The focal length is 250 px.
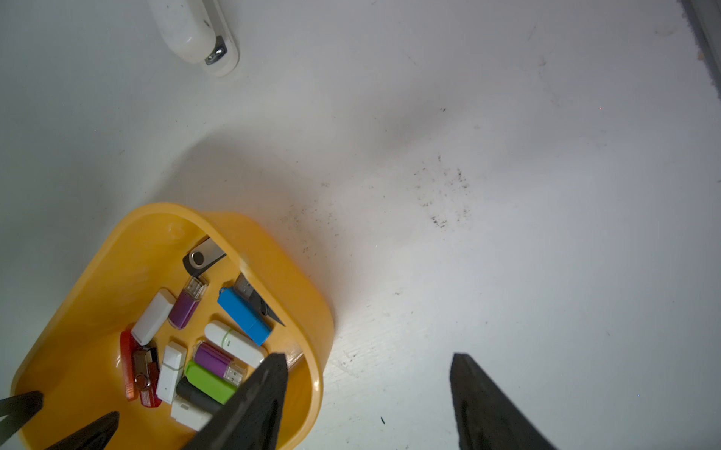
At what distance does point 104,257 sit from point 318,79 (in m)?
0.173

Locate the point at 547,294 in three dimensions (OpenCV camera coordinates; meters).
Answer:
(0.130, 0.045, 0.177)

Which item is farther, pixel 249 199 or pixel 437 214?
pixel 249 199

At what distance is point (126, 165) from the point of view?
22.1 cm

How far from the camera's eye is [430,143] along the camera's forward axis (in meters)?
0.177

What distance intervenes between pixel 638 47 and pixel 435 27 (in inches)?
4.68

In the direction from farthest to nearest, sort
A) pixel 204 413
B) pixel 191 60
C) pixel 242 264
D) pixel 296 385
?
pixel 204 413 > pixel 296 385 > pixel 191 60 > pixel 242 264

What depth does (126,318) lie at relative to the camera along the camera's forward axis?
8.79 inches

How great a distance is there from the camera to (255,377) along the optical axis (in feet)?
0.269

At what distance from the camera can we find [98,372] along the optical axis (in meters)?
0.232

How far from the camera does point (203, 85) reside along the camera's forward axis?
19.9 cm

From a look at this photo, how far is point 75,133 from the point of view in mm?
227

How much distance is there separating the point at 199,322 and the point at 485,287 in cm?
23.9

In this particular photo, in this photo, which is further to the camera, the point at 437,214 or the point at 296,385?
the point at 296,385

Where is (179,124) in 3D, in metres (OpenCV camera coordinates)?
(-0.147, -0.076, 0.207)

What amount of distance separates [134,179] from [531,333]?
1.114 feet

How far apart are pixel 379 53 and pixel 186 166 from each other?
6.86 inches

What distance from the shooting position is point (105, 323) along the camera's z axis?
20.7 centimetres

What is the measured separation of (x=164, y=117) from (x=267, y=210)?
11.3 centimetres

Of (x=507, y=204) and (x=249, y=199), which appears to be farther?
(x=249, y=199)

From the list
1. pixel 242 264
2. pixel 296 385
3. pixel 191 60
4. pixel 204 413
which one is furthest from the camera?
pixel 204 413

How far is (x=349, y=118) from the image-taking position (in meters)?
0.184

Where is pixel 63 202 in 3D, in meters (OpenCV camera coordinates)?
(-0.283, -0.020, 0.241)
